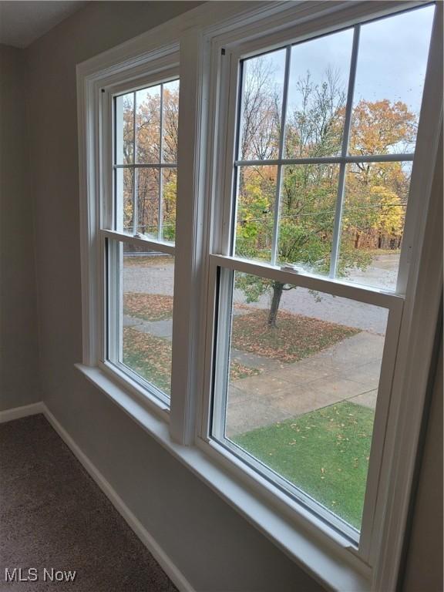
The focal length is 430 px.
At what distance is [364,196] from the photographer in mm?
1060

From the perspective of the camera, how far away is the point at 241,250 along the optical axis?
143 cm

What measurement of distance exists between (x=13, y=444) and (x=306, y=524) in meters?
2.15

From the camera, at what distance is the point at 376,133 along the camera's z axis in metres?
1.02

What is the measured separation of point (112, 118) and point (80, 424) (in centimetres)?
169

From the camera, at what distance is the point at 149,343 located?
1.99 meters

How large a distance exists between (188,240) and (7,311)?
6.18 ft

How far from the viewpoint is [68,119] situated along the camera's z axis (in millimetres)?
2166

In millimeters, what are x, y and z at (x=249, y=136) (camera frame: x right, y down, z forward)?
(87, -504, 1349)

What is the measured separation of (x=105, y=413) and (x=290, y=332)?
129cm

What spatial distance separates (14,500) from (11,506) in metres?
0.04

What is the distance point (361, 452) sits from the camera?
3.76ft

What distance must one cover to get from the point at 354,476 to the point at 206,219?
0.92 m

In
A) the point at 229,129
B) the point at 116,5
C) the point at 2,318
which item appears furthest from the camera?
the point at 2,318

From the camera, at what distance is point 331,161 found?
1.12 m

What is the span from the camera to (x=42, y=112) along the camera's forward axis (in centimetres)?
242

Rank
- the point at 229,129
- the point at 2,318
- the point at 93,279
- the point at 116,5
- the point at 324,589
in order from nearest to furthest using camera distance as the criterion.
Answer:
the point at 324,589, the point at 229,129, the point at 116,5, the point at 93,279, the point at 2,318

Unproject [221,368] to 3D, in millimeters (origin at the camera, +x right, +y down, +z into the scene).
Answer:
(-1, 264, 1543)

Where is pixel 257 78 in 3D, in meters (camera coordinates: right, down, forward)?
(0.11, -0.67, 1.30)

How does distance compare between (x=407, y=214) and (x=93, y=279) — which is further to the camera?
(x=93, y=279)

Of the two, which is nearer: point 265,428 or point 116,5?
point 265,428

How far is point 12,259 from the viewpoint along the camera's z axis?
9.09 ft

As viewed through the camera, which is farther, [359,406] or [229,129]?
[229,129]
